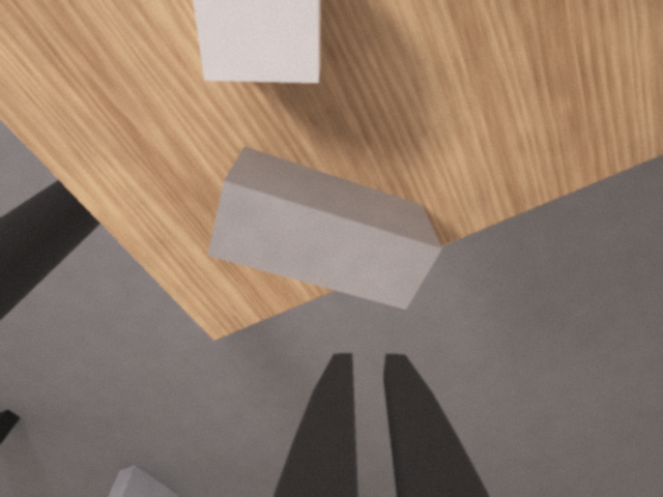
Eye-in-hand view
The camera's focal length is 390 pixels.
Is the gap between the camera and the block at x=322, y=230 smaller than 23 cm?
Yes.

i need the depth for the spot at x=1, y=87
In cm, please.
17.3 cm.

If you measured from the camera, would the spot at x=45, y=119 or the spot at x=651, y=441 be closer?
The spot at x=45, y=119.

